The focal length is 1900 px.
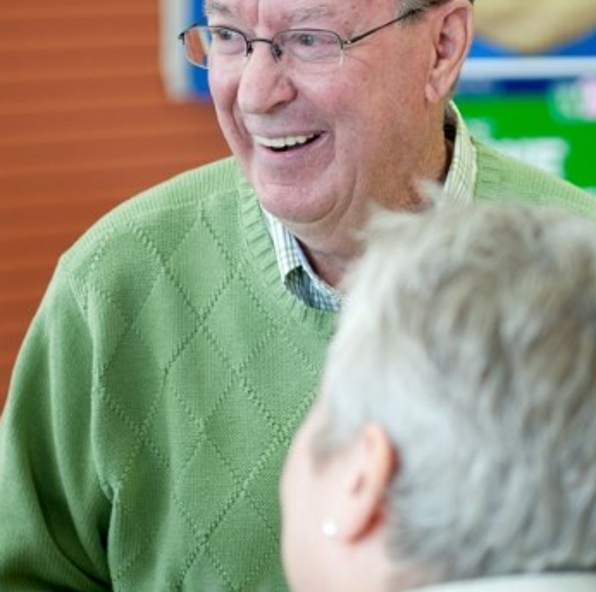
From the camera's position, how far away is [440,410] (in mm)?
1132

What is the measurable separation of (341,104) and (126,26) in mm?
4042

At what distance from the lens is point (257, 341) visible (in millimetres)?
1857

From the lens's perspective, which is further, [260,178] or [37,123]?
[37,123]

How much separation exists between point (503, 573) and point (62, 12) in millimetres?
4689

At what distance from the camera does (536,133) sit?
4952mm

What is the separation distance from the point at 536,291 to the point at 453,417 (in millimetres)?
90

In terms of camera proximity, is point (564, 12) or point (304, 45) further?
point (564, 12)

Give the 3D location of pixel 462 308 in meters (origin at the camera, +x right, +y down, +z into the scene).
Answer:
(0.10, 0.01, 1.13)

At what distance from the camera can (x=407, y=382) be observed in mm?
1141

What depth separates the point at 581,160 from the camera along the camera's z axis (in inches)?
195

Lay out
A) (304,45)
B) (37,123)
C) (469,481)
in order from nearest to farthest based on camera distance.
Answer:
1. (469,481)
2. (304,45)
3. (37,123)

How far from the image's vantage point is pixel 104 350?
1.83 m

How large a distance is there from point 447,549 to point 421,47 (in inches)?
32.2

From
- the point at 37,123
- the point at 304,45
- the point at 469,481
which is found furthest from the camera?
the point at 37,123

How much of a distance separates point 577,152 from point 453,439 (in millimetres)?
3917

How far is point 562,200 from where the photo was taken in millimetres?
1938

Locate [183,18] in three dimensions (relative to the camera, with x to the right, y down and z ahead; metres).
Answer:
(-0.35, -0.84, 5.74)

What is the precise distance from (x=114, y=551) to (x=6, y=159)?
389 centimetres

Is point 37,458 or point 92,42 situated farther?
point 92,42

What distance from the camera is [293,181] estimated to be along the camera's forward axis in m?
1.79

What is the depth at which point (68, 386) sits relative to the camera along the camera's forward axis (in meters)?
1.84

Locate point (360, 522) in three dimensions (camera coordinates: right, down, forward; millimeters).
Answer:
(39, 140, 1175)
